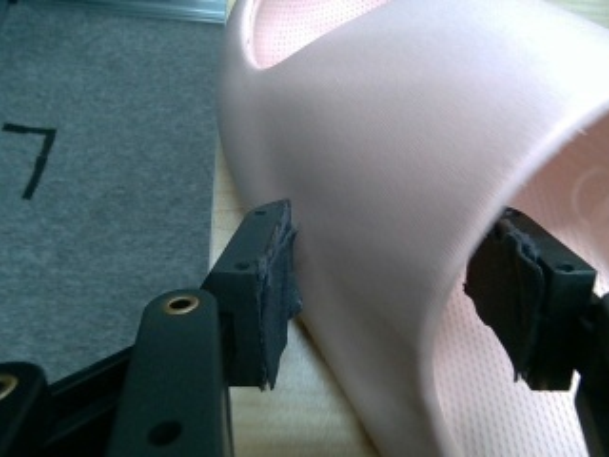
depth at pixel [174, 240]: 32.2 inches.
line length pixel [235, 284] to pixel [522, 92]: 2.7 inches.
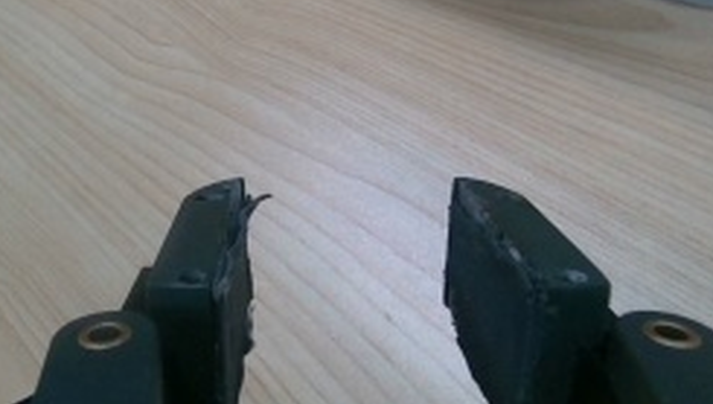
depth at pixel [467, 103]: 8.3 inches.
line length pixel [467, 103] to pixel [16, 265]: 6.8 inches.
